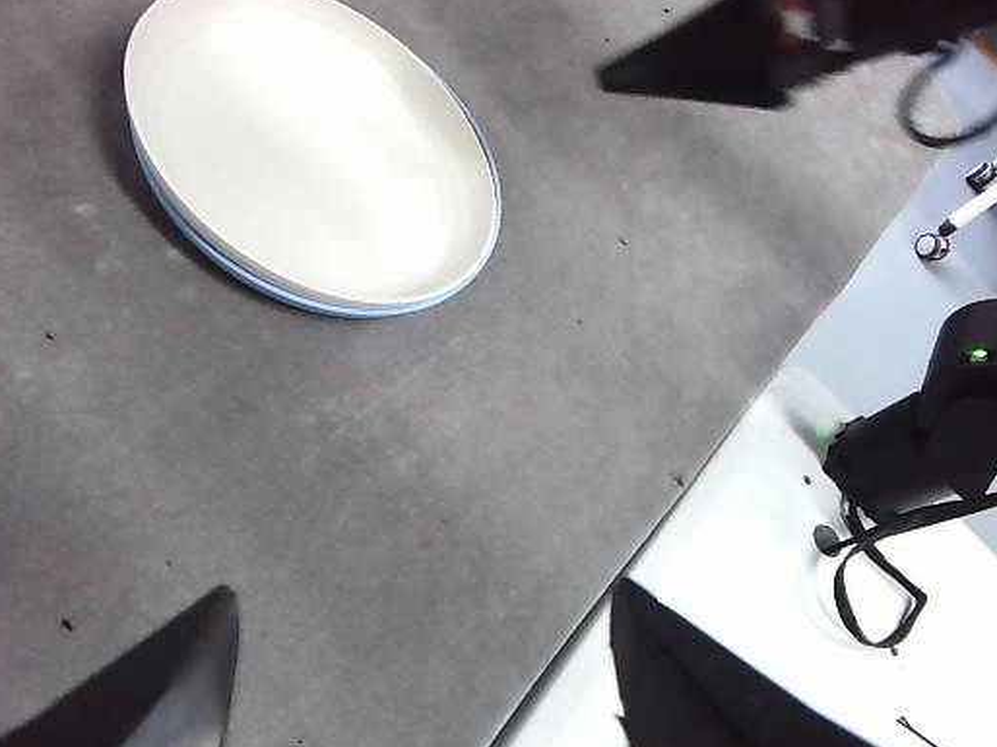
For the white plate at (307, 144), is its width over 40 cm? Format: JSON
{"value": false}
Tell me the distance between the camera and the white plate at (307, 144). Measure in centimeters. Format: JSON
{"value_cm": 48.3}
